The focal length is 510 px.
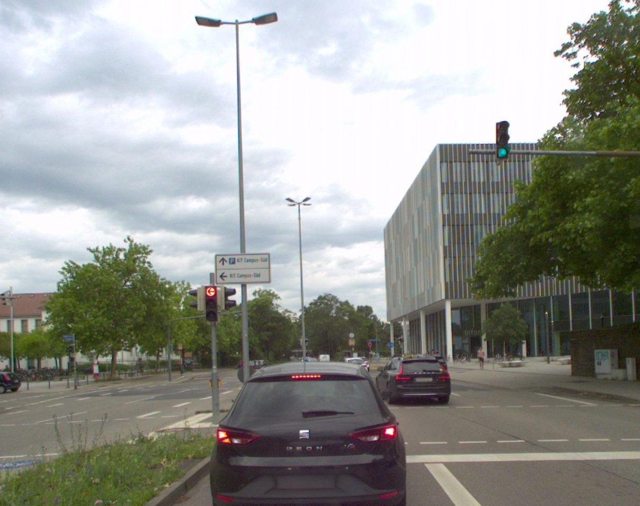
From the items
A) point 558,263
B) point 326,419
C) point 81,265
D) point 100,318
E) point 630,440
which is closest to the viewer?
point 326,419

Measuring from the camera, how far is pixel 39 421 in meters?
15.2

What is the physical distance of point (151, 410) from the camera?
16576 mm

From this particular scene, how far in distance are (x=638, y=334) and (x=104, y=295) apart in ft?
124

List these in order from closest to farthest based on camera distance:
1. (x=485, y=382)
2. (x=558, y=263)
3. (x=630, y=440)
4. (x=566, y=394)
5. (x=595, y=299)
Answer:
1. (x=630, y=440)
2. (x=566, y=394)
3. (x=558, y=263)
4. (x=485, y=382)
5. (x=595, y=299)

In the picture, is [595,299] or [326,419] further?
[595,299]

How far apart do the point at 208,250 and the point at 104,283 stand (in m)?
30.9

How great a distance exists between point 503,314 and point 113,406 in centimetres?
3927

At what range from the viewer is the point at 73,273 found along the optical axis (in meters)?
45.8

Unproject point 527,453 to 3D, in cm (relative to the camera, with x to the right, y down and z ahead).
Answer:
(305, 287, 707)

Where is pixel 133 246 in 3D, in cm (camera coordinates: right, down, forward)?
(-1666, -40, 4745)

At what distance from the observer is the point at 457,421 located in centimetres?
1069

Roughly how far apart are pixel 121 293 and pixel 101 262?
16.8 feet

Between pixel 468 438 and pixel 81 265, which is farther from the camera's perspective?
pixel 81 265

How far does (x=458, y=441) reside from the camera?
814cm

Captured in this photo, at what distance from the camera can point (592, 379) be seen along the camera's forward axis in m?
22.5

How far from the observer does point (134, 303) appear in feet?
141

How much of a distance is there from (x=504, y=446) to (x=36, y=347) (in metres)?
61.1

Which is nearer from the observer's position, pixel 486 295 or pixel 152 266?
pixel 486 295

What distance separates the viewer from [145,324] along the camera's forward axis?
151 feet

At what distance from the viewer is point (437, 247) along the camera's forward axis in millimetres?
68546

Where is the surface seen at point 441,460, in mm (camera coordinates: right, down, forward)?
(1658, 2771, 6578)

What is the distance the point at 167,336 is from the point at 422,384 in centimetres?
4018
